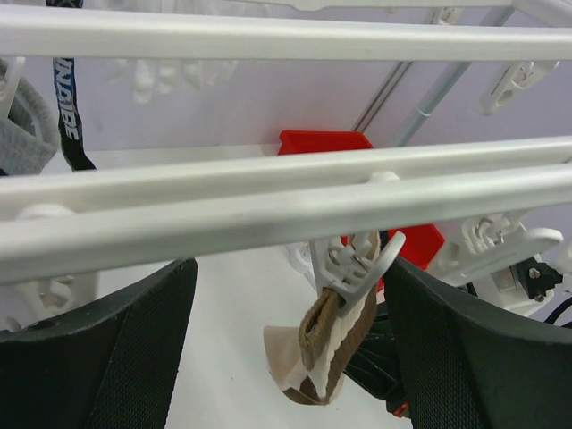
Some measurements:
Find a brown-and-cream sock. Give the pixel, then the depth in cm.
column 326, row 344, 16.3 centimetres

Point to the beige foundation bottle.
I don't see any beige foundation bottle in this image.

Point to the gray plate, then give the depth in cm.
I can't spot any gray plate.

Estimate how far from the lens the point at column 322, row 32 is. I need it in cm.
About 14.2 centimetres from the camera.

